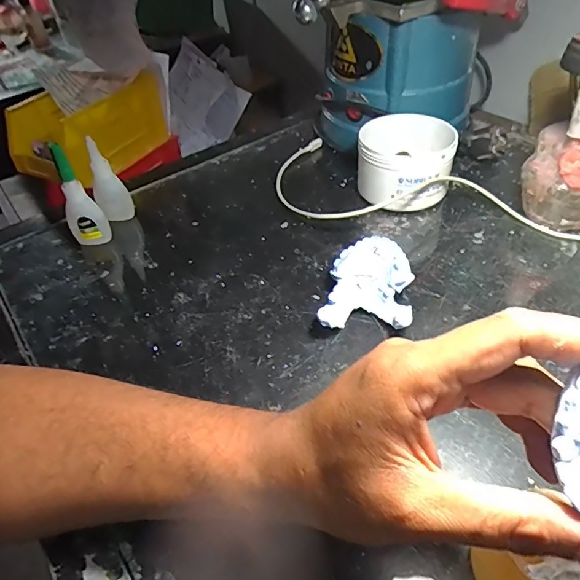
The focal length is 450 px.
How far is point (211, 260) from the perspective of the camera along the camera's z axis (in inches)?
16.21

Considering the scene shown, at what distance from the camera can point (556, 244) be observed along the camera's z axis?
0.40 meters

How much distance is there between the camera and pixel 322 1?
42.4 cm

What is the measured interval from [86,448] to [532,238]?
15.37 inches

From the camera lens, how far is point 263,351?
1.107 ft

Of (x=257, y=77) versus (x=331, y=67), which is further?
(x=257, y=77)

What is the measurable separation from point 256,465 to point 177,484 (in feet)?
0.13

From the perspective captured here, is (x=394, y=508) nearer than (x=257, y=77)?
Yes

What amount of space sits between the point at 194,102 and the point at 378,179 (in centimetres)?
47.6

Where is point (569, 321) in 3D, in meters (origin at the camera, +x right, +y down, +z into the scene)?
(0.095, 0.011, 0.154)

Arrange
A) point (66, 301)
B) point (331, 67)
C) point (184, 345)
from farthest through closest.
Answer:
point (331, 67)
point (66, 301)
point (184, 345)

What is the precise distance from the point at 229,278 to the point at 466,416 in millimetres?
218

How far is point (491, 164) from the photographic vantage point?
1.637 ft

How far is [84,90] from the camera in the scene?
0.58 m

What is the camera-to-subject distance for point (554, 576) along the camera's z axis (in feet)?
0.61

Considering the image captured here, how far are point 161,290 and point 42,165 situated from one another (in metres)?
0.29

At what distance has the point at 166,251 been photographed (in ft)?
1.43

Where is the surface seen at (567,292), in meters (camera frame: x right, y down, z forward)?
(0.220, 0.002, 0.359)

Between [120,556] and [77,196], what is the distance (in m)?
0.30

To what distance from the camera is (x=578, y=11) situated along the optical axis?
1.744 feet

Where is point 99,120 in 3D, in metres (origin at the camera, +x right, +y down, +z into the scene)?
(-0.221, -0.196, 0.526)

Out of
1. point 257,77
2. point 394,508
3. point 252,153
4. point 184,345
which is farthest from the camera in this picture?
point 257,77

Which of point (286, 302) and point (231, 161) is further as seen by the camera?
point (231, 161)
